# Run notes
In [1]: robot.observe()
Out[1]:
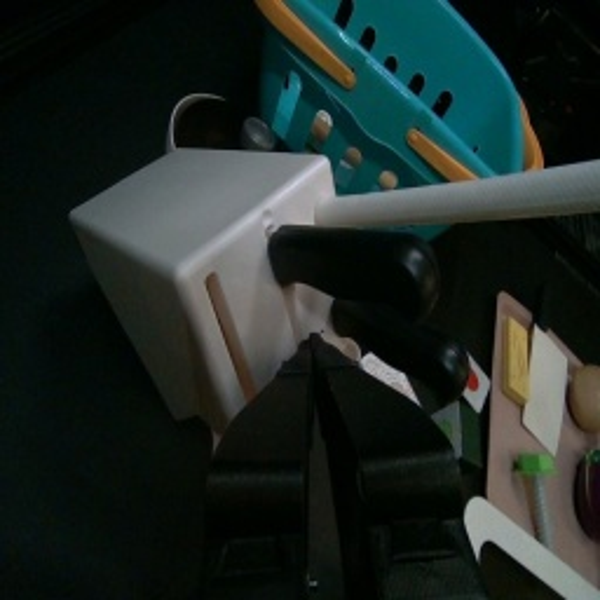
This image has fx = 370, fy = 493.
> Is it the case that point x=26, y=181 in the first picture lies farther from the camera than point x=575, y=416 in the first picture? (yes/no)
No.
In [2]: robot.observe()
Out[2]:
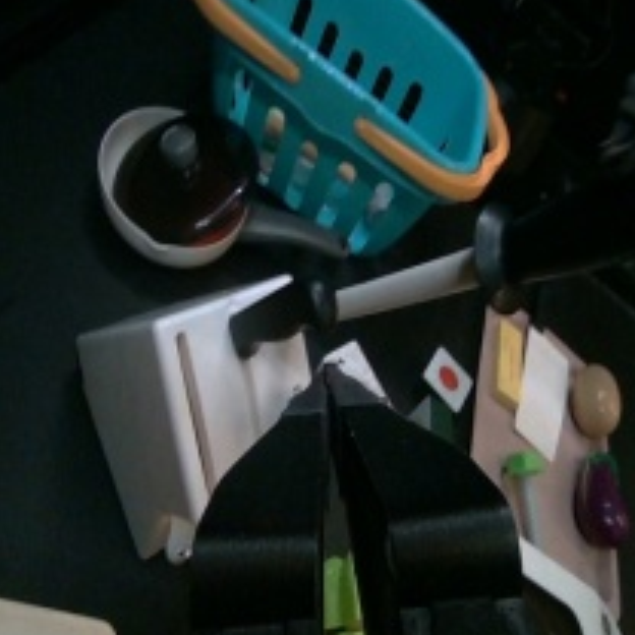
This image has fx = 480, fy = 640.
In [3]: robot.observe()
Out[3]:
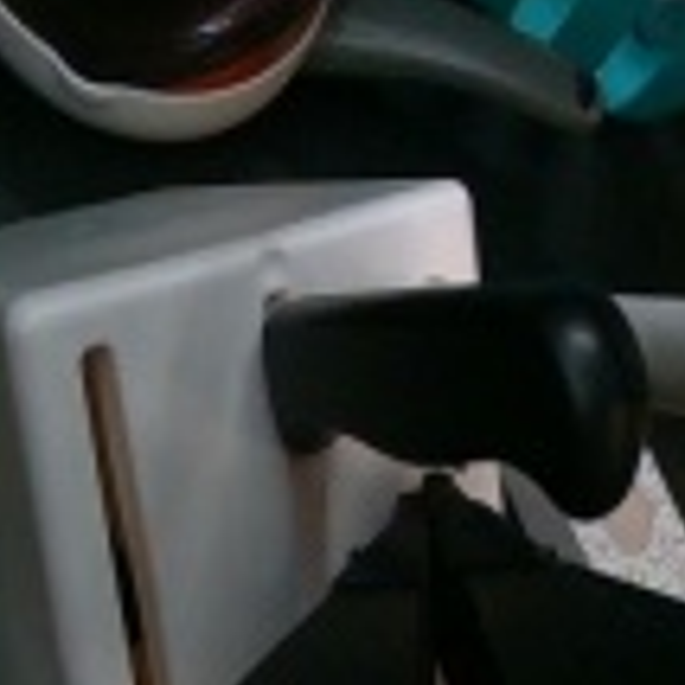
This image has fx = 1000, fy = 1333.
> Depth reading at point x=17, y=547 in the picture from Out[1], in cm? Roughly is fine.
19
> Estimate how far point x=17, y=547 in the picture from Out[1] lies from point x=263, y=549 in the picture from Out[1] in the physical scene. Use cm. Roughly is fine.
19
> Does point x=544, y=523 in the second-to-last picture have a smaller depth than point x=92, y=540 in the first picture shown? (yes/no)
No.
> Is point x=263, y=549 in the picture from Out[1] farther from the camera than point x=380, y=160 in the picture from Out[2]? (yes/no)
No.
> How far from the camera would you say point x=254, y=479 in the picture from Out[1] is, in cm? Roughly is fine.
7
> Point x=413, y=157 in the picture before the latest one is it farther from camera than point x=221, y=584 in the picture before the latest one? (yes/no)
Yes.
